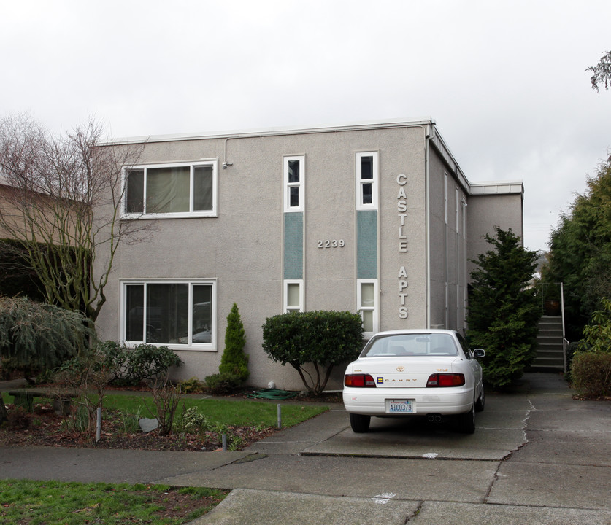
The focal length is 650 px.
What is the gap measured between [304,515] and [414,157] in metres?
9.65

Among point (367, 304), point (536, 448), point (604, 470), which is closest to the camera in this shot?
point (604, 470)

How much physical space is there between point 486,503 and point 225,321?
31.8ft

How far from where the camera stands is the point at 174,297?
1520 cm

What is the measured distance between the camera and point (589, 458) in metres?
7.40

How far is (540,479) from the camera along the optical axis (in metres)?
6.38

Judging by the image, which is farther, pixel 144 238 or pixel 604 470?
pixel 144 238

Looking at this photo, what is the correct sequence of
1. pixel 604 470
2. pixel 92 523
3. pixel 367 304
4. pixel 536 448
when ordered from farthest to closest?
1. pixel 367 304
2. pixel 536 448
3. pixel 604 470
4. pixel 92 523

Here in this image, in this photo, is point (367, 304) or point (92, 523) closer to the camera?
point (92, 523)

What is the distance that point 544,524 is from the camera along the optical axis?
5.04m

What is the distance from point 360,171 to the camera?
14.1m

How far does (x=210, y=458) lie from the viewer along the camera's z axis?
782 centimetres

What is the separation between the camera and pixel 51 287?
14.1m

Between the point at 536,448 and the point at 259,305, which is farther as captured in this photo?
the point at 259,305

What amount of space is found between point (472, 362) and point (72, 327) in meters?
6.25

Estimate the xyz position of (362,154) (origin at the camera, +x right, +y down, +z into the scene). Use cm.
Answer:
(123, -233, 1413)

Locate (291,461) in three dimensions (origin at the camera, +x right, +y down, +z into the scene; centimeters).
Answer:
(-16, 231, 755)

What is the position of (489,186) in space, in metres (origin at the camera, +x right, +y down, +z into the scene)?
(5.81, -2.41, 20.58)

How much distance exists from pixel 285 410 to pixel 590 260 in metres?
12.6

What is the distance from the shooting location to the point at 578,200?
78.7ft

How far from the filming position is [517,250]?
14562mm

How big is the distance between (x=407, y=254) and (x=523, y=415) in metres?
4.16

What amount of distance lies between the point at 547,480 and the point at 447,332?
3677 mm
